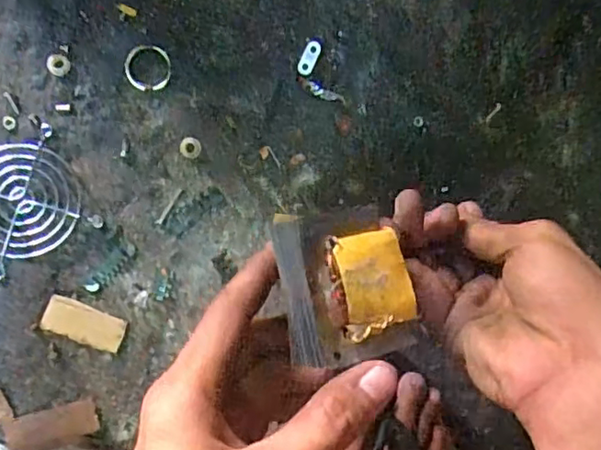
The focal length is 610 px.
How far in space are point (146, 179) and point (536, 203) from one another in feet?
0.95

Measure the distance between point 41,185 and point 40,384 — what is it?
132mm

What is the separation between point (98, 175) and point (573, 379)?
1.034ft

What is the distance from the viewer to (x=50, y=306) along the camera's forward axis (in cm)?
40.2

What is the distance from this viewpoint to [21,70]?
1.349 feet

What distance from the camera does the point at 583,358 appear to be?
0.25 metres

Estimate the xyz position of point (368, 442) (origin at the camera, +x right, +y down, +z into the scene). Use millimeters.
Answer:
(45, 144, 403)

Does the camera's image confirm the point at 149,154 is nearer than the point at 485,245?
No

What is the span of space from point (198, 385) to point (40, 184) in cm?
23.3

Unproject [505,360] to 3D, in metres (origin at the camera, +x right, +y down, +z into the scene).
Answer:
(0.087, 0.057, 0.257)

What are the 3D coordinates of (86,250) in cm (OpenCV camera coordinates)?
(-14.4, 1.7, 41.0)

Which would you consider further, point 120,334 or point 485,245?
point 120,334

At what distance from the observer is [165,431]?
8.84 inches

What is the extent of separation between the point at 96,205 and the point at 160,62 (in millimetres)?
109

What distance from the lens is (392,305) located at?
0.26 m

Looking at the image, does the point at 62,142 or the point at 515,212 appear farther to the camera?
the point at 515,212

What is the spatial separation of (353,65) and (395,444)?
0.878 ft

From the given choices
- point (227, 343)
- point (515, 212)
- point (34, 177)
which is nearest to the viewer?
point (227, 343)

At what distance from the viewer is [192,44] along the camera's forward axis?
0.43 meters

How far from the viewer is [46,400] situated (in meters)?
0.40

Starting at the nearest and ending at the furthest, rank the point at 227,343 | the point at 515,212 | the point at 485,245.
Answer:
1. the point at 227,343
2. the point at 485,245
3. the point at 515,212

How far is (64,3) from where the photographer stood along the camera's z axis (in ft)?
1.36

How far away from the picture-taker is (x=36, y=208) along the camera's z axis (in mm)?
404
